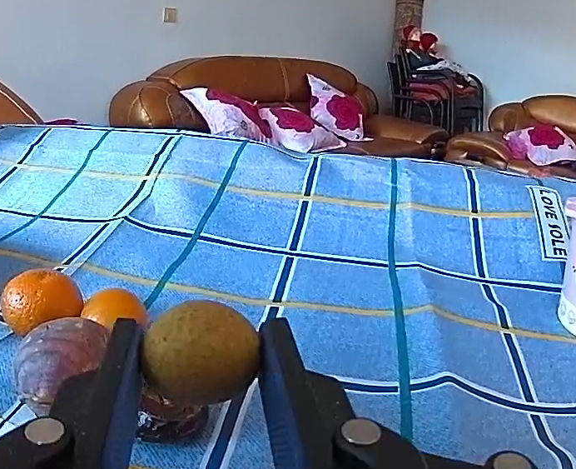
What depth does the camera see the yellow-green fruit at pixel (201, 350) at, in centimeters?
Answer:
11 cm
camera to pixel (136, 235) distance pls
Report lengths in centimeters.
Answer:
39 cm
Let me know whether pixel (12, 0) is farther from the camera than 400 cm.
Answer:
no
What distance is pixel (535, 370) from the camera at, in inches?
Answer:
11 in
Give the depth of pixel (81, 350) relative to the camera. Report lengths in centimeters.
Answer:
19 cm
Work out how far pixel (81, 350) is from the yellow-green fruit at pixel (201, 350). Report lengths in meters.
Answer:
0.10 m
